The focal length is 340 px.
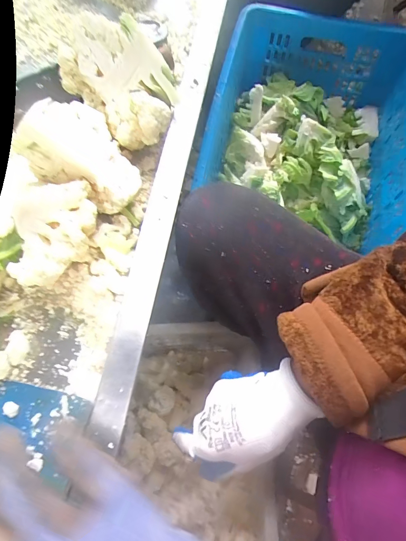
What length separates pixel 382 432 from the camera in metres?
0.26

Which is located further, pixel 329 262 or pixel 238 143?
pixel 238 143

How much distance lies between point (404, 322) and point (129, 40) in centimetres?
41.6

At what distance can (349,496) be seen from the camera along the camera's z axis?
28.2 cm

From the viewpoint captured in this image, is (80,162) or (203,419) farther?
(80,162)

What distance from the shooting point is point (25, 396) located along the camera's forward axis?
36.0 cm

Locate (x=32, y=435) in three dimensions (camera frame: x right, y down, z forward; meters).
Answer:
(-0.170, 0.165, 0.343)

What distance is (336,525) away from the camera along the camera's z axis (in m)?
0.28

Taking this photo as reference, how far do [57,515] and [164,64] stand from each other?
430 mm

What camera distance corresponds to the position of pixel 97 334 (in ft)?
1.22

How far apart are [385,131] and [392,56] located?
0.18 m

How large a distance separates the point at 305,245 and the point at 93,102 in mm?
324

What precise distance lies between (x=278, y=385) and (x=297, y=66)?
771 millimetres

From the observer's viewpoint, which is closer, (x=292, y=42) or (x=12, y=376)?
(x=12, y=376)

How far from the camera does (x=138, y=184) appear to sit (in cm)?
39.5

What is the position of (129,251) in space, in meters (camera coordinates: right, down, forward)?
(-0.087, -0.023, 0.409)

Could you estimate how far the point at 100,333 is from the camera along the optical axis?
37.1 centimetres

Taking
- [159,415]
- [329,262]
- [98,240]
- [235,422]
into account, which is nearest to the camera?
[235,422]

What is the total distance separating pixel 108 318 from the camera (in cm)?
37.2

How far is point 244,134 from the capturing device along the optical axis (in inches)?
27.39

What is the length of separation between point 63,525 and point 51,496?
0.050ft

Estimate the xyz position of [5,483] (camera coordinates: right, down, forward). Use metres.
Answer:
(-0.109, 0.118, 0.190)

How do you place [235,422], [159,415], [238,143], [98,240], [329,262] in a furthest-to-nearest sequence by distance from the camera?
[238,143] > [159,415] > [98,240] > [329,262] > [235,422]
